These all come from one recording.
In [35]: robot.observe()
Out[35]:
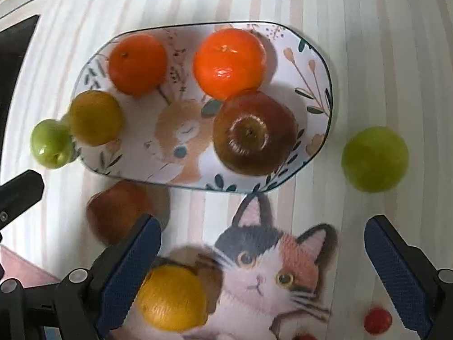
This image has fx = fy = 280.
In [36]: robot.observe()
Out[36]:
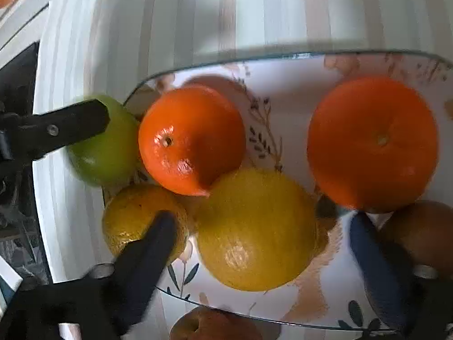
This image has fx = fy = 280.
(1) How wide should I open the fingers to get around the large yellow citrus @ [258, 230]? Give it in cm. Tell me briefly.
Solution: The width of the large yellow citrus @ [258, 230] is 5.9 cm.
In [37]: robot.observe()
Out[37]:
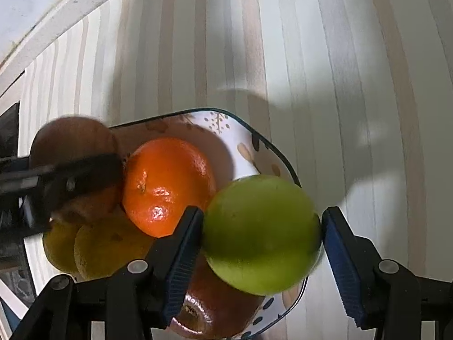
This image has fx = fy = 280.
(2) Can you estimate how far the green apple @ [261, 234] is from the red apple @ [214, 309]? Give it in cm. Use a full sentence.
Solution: The green apple @ [261, 234] lies at a distance from the red apple @ [214, 309] of about 6.4 cm.
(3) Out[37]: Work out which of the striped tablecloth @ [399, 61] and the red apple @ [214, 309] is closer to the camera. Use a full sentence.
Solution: Of the striped tablecloth @ [399, 61] and the red apple @ [214, 309], the shallower in depth is the red apple.
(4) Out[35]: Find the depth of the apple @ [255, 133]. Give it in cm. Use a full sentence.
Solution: The camera sees the apple @ [255, 133] at a depth of 19.1 cm.
